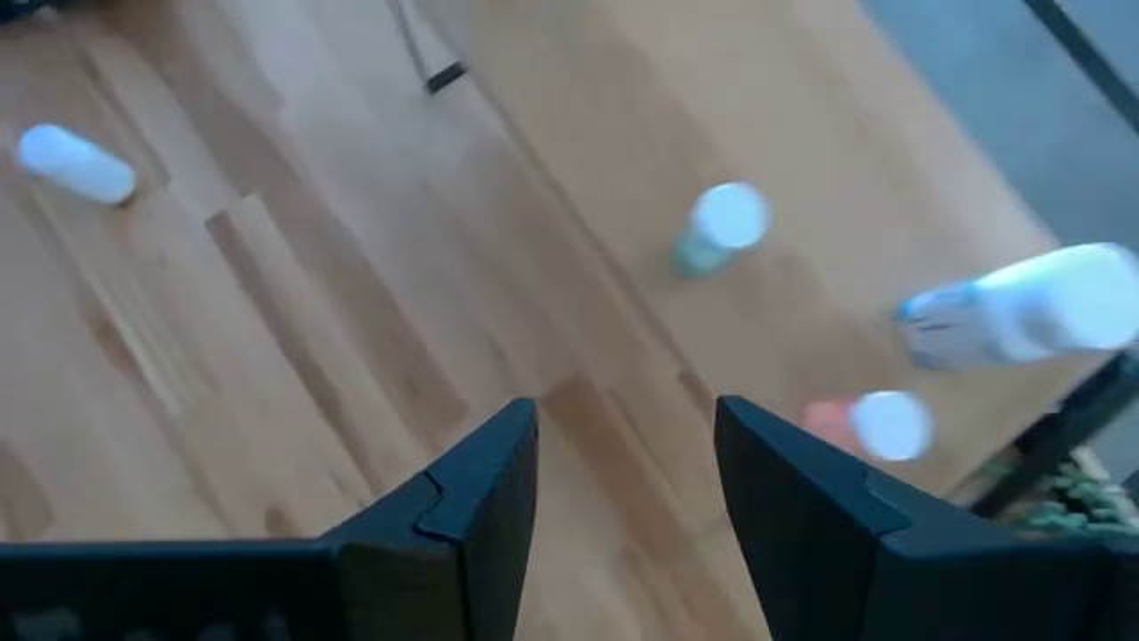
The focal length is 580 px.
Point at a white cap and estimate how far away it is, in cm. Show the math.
Location: (892, 419)
Edges: (851, 425), (931, 425)
Apparent size = 931 - 851 = 80 px
Actual size: about 3.0 cm
Distance from the camera = focal length * actual size / apparent size = 580 * 3.0 / 80 = 21.8 cm
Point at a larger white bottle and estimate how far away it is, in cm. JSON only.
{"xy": [1050, 308], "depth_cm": 20.5}
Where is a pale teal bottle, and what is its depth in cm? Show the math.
Location: (730, 223)
Edges: (698, 201), (735, 255)
Apparent size = sqrt((735 - 698)^2 + (255 - 201)^2) = 65 px
Actual size: about 2.6 cm
Distance from the camera = focal length * actual size / apparent size = 580 * 2.6 / 65 = 23.2 cm
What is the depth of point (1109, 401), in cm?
36.7
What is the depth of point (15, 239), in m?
0.41
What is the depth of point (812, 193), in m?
0.29
